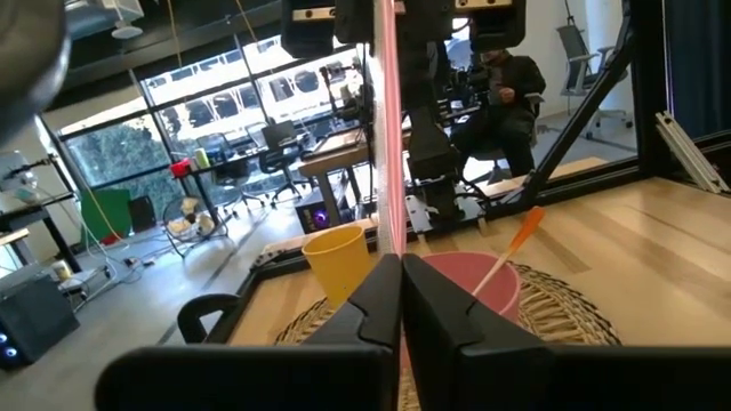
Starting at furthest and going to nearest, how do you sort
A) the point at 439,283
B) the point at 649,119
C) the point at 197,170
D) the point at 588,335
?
the point at 197,170, the point at 649,119, the point at 588,335, the point at 439,283

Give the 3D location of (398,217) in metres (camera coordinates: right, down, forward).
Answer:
(0.009, 0.003, 0.115)

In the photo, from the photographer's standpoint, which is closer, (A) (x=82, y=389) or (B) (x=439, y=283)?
(B) (x=439, y=283)

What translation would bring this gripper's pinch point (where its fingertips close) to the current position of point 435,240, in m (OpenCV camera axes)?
(0.108, 0.036, 0.538)

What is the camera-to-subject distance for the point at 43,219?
142.18 inches

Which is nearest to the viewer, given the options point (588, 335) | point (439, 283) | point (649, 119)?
point (439, 283)

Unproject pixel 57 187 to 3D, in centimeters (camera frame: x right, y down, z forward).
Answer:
(-348.7, -23.7, 410.9)

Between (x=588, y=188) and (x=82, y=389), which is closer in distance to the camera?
(x=588, y=188)

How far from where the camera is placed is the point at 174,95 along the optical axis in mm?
4448

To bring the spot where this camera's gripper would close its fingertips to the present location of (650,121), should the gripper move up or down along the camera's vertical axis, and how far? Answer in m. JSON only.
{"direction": "up", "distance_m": 0.163}

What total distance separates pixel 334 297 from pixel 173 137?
4810 millimetres

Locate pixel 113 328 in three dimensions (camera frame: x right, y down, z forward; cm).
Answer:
(-197.9, 92.9, 284.7)

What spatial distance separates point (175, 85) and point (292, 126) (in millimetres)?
1591

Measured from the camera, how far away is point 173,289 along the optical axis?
322.8 cm

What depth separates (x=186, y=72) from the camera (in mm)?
4390

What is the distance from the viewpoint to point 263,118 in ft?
14.758

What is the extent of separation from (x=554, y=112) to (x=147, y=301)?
14.651 feet

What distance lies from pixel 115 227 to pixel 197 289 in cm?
235.0

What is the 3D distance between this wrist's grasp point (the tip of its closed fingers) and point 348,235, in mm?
381

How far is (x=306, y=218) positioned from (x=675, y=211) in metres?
2.343

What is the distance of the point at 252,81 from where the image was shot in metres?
4.405

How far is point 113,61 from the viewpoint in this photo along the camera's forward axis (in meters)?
4.350

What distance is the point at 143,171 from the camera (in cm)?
461.9

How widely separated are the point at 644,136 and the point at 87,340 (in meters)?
3.536

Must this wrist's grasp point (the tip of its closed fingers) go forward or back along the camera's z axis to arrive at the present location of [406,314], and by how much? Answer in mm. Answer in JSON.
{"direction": "back", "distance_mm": 20}

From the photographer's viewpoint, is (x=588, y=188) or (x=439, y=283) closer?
(x=439, y=283)

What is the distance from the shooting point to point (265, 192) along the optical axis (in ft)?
14.889
